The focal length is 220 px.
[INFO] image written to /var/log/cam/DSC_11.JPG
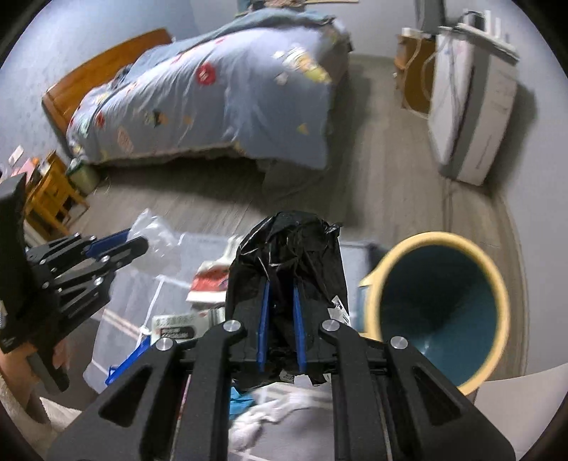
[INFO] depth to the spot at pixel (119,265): 0.14 m
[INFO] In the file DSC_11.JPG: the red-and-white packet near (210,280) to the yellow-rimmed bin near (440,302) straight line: 0.47 m
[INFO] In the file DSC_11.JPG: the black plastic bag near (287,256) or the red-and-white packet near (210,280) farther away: the red-and-white packet
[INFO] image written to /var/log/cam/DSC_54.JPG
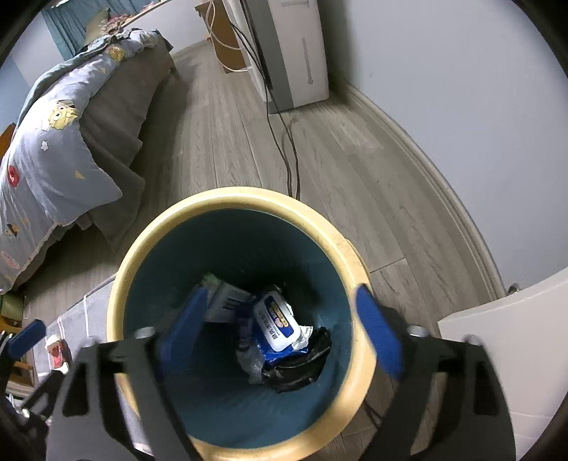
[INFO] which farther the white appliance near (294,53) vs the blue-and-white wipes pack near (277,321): the white appliance
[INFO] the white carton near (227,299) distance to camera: 0.33 m
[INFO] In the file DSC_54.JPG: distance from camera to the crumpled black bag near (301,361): 0.28 m
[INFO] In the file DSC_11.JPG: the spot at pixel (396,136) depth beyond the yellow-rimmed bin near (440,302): 0.51 m
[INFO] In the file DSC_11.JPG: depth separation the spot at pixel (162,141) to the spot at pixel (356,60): 1.22 m
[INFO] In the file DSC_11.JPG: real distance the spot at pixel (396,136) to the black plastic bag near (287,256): 1.05 m
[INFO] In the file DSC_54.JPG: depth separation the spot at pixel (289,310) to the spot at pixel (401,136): 0.12 m
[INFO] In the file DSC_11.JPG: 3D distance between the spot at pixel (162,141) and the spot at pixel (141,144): 0.18 m
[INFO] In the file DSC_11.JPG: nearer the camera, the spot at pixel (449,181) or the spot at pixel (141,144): the spot at pixel (449,181)
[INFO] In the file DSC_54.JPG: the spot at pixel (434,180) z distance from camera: 0.39 m
